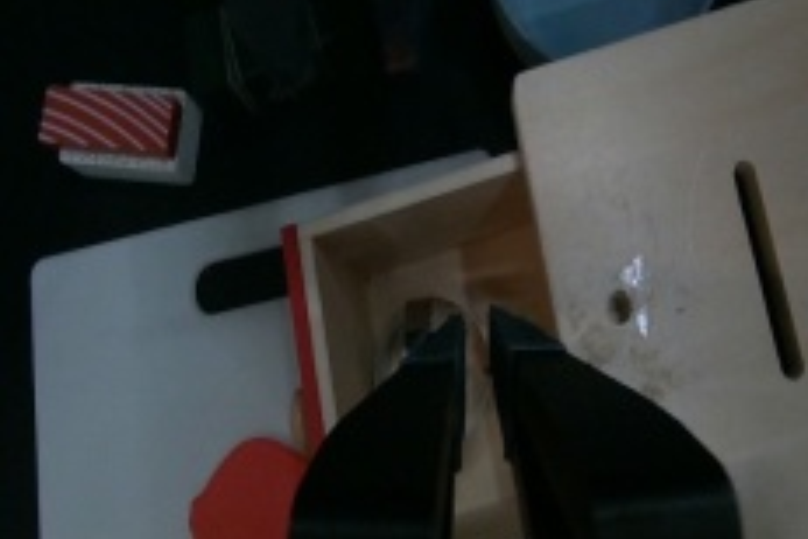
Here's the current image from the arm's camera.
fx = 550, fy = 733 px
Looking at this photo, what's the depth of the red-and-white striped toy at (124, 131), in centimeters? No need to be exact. 29 centimeters
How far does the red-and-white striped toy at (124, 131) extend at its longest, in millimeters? 83 millimeters
